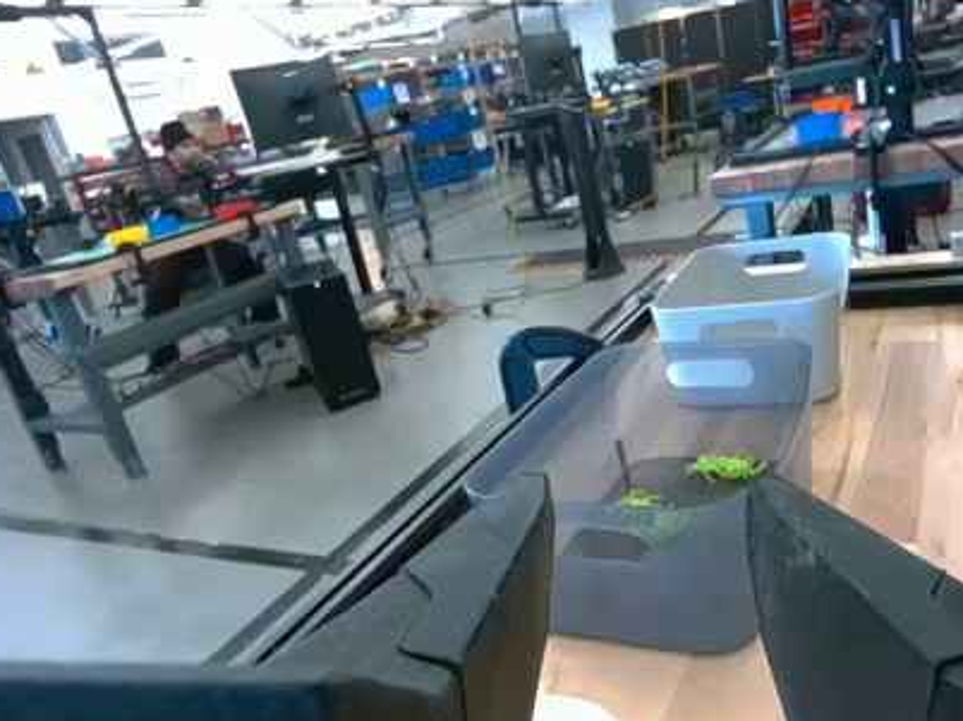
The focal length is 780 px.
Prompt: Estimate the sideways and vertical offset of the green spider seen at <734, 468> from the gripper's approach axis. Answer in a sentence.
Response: Go 7.9 cm right and 16.0 cm down.

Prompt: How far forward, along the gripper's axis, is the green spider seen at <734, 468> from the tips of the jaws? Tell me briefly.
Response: 33.9 cm in the pointing direction.

